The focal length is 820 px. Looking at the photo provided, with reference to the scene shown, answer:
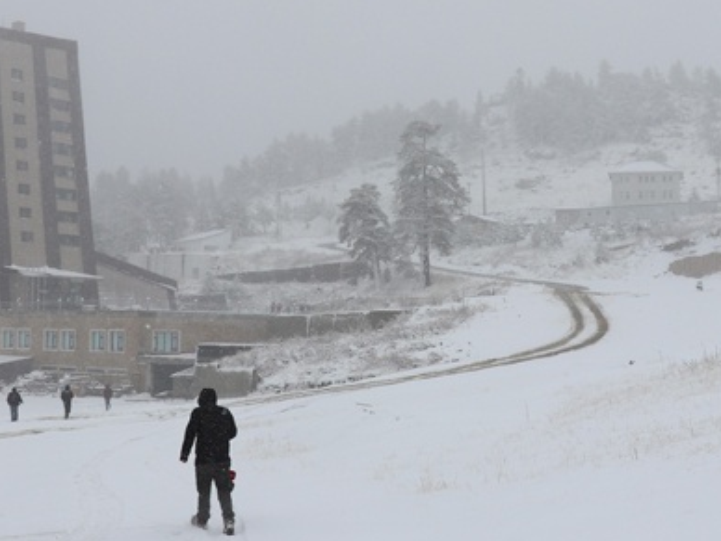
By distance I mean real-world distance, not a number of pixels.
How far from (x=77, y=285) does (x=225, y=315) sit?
29.8m

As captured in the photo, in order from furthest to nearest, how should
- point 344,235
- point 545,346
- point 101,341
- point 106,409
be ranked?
point 344,235 → point 101,341 → point 106,409 → point 545,346

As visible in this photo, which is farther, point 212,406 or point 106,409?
point 106,409

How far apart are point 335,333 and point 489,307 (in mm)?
8725

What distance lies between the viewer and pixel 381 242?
221 ft

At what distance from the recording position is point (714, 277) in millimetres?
56060

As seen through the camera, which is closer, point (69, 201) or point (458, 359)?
point (458, 359)

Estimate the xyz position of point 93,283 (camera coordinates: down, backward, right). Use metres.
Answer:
(1.22, -78.16, -24.46)

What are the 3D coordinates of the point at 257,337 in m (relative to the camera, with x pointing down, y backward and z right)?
(3.96, -48.93, -6.03)

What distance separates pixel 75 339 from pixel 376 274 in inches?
947

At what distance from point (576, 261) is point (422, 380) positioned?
157 ft

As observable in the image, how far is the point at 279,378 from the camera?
3943 cm

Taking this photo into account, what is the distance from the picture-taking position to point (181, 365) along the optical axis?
51447 millimetres

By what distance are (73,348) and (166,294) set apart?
75.8ft

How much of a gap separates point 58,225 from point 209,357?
39154 millimetres

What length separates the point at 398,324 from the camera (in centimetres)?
4417

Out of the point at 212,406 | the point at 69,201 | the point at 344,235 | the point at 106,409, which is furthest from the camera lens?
the point at 69,201

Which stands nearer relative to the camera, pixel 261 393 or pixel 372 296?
pixel 261 393

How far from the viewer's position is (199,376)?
44.4 metres

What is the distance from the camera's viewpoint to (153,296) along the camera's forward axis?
3212 inches

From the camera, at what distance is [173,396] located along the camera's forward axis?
47.7 metres

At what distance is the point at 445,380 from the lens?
85.4 ft

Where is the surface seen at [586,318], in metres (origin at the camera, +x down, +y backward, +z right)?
(2.45, -40.40, 11.43)
